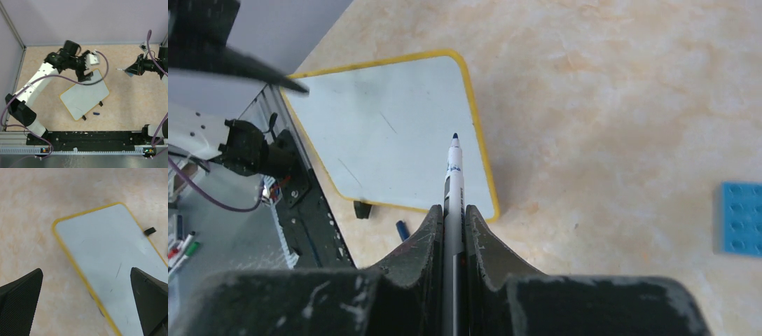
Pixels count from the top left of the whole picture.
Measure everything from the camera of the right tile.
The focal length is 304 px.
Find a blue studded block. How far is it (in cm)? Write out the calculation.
Position in the image: (739, 218)
Edge pixels: (741, 183), (741, 253)
Apparent size = 253 − 183 = 70 px
Actual size ≈ 6.1 cm
Depth = focal length × actual size / apparent size = 304 × 6.1 / 70 = 26.5 cm
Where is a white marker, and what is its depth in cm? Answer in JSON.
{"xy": [454, 168], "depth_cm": 16.1}
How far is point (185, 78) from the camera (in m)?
0.70
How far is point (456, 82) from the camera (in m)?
0.29
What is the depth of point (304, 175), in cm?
61.2
